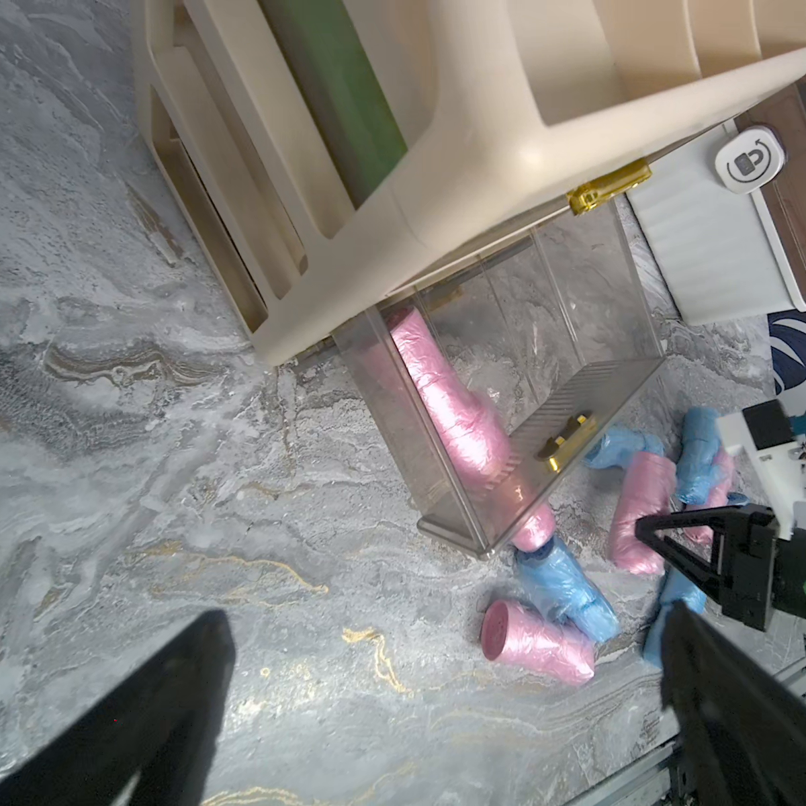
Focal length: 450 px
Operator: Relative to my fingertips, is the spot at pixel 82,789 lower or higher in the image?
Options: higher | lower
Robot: lower
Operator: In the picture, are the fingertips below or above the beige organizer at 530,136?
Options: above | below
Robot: below
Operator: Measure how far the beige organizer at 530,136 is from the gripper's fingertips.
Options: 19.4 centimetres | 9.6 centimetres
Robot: 9.6 centimetres
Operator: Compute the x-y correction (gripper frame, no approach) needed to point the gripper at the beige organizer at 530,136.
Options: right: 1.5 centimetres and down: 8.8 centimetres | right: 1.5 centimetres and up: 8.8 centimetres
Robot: right: 1.5 centimetres and up: 8.8 centimetres
